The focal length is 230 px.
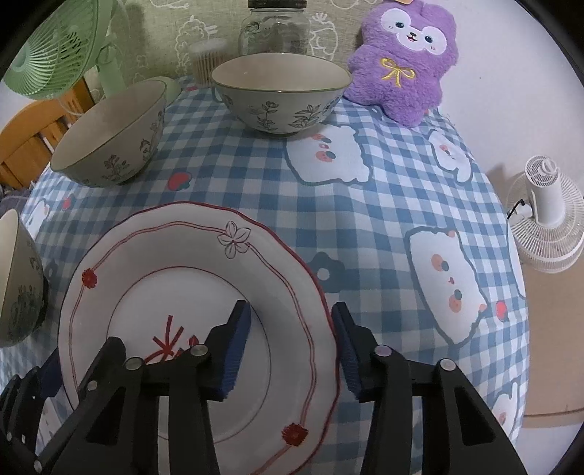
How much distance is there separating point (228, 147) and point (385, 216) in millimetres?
156

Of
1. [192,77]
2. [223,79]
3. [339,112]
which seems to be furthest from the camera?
[192,77]

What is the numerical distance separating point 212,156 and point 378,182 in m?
0.154

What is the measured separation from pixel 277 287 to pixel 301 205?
7.7cm

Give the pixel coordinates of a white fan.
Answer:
(548,212)

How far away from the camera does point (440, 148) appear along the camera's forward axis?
223 mm

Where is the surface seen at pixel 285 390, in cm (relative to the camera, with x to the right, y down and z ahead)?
(-0.3, 7.0, 9.8)

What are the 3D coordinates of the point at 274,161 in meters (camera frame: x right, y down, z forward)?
(-0.014, -0.079, 0.188)

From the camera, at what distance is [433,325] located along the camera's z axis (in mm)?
134

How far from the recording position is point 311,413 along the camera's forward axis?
3.33 inches

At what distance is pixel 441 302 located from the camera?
14.2 cm

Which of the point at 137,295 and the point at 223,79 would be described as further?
the point at 223,79

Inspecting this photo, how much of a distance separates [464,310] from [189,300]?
206 mm

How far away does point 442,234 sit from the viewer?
170 millimetres

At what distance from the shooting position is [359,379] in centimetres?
6.6

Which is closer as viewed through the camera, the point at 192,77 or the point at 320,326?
the point at 320,326

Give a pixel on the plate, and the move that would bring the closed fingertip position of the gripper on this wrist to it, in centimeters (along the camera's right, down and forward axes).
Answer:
[182,249], offset (-6.7, -3.8, -0.2)

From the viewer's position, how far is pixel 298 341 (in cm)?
10.4

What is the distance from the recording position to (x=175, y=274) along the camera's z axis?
13.0cm
